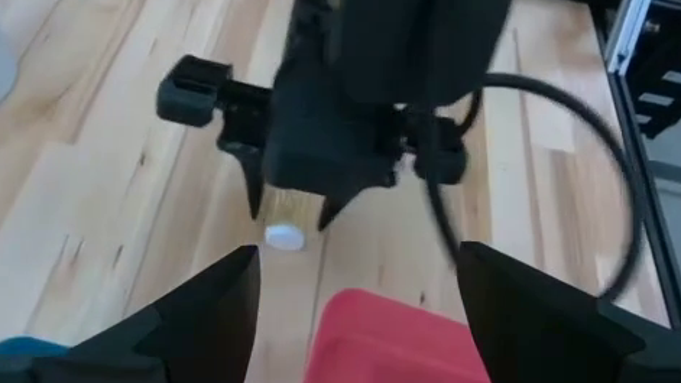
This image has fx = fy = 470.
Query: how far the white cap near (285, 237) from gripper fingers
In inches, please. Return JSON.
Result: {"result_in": 9}
